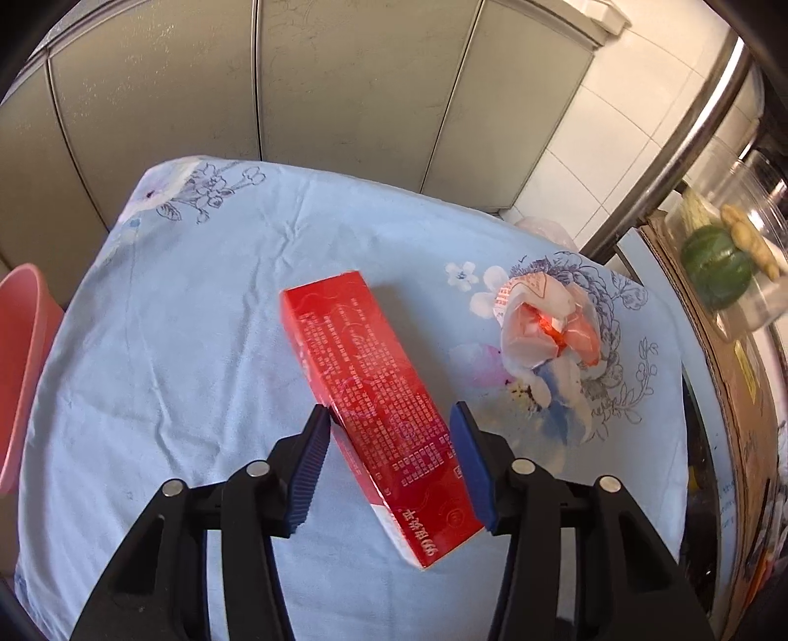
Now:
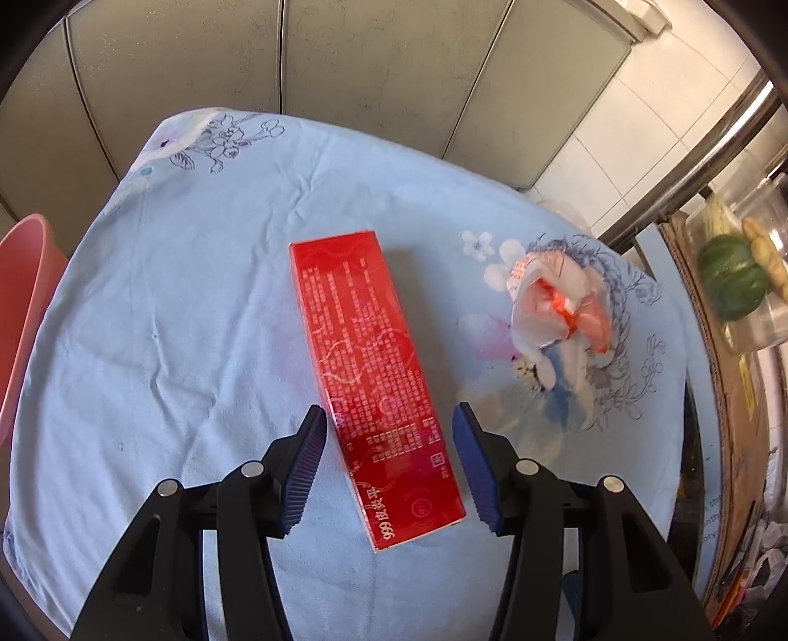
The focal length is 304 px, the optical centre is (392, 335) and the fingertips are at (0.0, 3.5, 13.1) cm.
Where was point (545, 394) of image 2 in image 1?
[542, 413]
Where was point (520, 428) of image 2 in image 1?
[521, 448]
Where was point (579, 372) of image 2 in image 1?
[574, 386]
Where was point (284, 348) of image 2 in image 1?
[283, 394]
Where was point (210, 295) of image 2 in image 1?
[206, 345]
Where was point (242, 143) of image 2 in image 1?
[225, 192]
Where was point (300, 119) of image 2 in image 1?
[279, 165]
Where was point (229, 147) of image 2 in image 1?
[213, 197]
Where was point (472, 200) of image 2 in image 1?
[452, 231]
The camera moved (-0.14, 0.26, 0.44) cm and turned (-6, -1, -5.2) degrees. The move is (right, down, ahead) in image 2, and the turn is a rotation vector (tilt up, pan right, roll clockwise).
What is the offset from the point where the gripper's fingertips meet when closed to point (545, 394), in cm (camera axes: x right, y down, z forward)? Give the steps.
Same point in image 1: (542, 413)
Lens distortion: too large to triangulate
Estimated depth ≈ 15.8 cm
Right of the camera ≈ 8.9 cm
Down from the camera ≈ 3.4 cm
From the fingertips = (right, down, depth) - fingertips = (8.9, 3.4, 15.8) - (0.0, 3.5, 13.1) = (8.9, -0.1, 2.7) cm
Would the fingertips close on that exact spot? no
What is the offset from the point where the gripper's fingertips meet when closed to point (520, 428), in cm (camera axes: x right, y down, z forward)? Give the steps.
Same point in image 1: (521, 448)
Lens distortion: too large to triangulate
Estimated depth ≈ 14.9 cm
Right of the camera ≈ 7.0 cm
Down from the camera ≈ 5.0 cm
From the fingertips = (right, down, depth) - fingertips = (7.0, 5.0, 14.9) - (0.0, 3.5, 13.1) = (7.0, 1.5, 1.8) cm
Would the fingertips close on that exact spot? no
